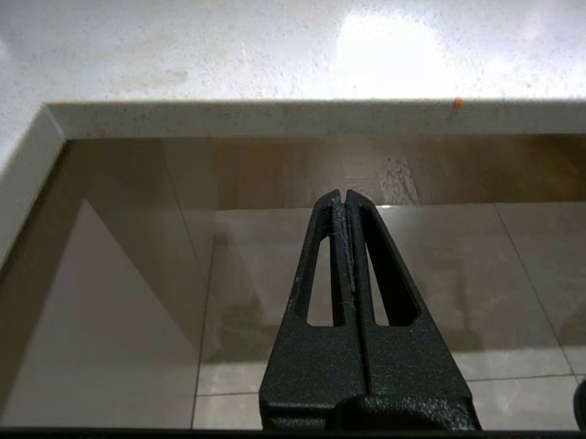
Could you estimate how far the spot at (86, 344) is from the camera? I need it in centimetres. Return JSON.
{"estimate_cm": 41.4}
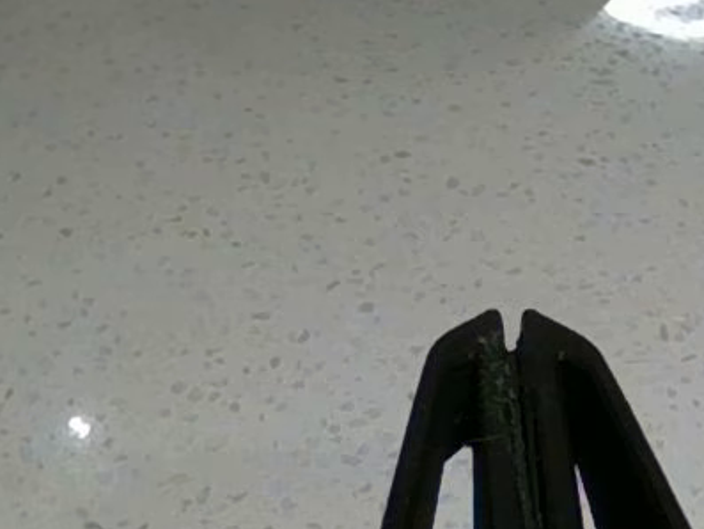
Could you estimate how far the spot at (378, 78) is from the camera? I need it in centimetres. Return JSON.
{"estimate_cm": 39.9}
